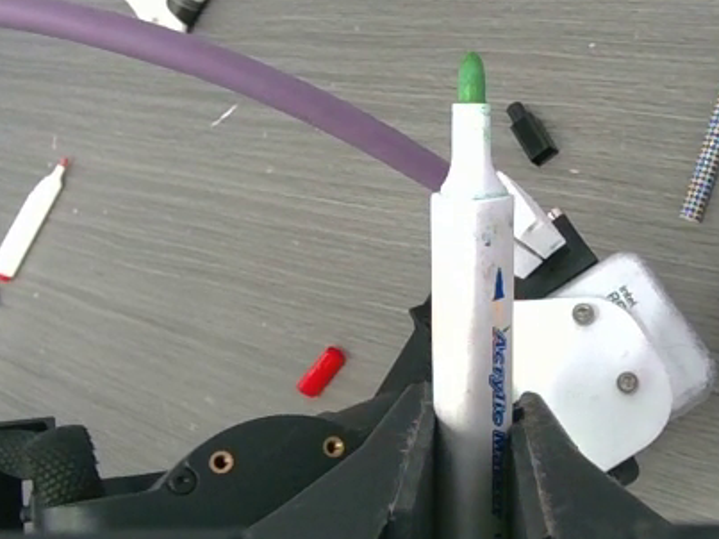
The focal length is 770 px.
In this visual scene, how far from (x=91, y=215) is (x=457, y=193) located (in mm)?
533

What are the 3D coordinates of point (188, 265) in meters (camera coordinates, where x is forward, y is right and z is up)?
(0.531, -0.108, 0.002)

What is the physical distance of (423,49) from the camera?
43.9 cm

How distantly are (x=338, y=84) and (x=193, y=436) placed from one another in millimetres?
236

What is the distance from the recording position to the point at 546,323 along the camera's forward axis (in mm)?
181

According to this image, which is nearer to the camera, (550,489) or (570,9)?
(550,489)

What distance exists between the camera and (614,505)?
8.3 cm

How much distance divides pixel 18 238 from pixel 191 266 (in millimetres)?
193

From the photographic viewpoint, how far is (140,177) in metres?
0.577

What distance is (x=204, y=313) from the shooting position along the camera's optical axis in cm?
51.5

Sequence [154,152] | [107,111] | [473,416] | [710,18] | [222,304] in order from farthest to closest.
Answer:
1. [107,111]
2. [154,152]
3. [222,304]
4. [710,18]
5. [473,416]

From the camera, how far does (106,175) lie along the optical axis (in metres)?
0.601

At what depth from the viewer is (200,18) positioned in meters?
0.563

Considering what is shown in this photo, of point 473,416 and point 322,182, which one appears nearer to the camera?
point 473,416

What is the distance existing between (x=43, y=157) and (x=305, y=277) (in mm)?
297

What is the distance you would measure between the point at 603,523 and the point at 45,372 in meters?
0.591

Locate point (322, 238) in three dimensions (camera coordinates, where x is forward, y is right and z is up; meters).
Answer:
(0.463, -0.019, 0.018)

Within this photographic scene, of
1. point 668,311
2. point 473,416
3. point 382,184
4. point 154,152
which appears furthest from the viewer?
point 154,152

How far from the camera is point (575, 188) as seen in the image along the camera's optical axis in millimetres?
367

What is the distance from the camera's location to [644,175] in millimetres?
346

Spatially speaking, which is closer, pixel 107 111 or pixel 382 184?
pixel 382 184

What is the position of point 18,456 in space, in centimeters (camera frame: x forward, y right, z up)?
(20.5, -8.3, -4.7)

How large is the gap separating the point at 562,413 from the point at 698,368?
0.036m
